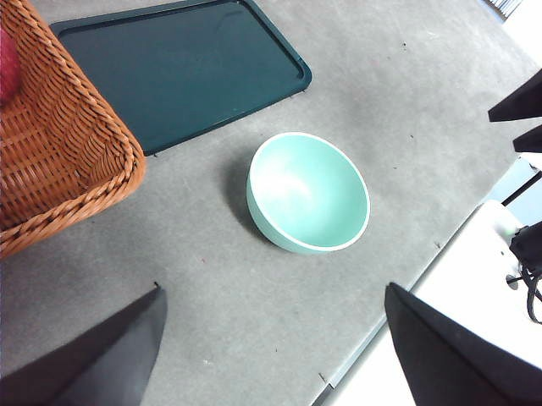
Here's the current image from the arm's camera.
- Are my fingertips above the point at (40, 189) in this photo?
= no
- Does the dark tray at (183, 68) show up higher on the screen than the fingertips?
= yes
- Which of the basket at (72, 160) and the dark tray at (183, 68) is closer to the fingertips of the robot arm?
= basket
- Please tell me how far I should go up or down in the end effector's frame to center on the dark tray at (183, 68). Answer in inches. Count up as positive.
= 2.5
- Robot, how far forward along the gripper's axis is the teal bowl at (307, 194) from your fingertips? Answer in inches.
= 11.3
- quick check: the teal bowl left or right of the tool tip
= right
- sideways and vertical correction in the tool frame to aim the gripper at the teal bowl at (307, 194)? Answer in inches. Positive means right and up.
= 1.2, -2.6
